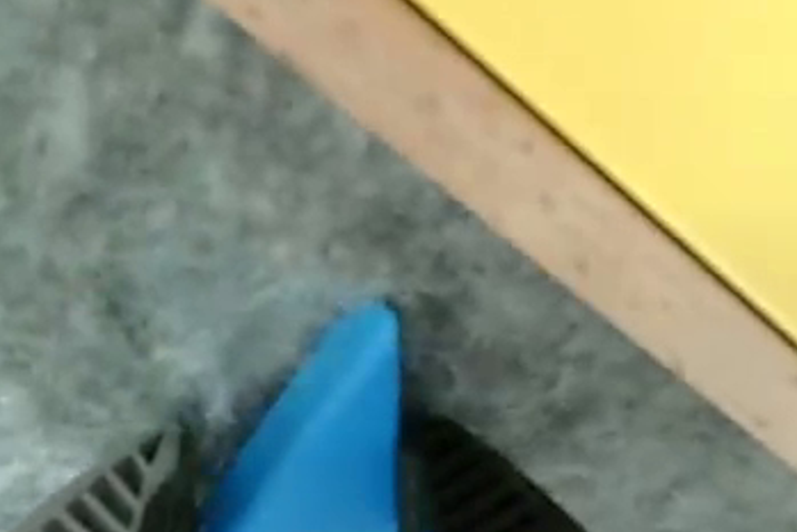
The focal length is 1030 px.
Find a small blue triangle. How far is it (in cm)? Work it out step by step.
Location: (318, 478)
Opposite edges: (229, 468), (398, 468)
Size in the image = 398 − 229 = 169 px
Physical size ≈ 2.0 cm
Distance = focal length × physical size / size in the image = 1030 × 2.0 / 169 = 12.2 cm
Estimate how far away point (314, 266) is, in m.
0.108
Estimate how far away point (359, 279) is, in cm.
10.9
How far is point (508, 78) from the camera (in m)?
0.088
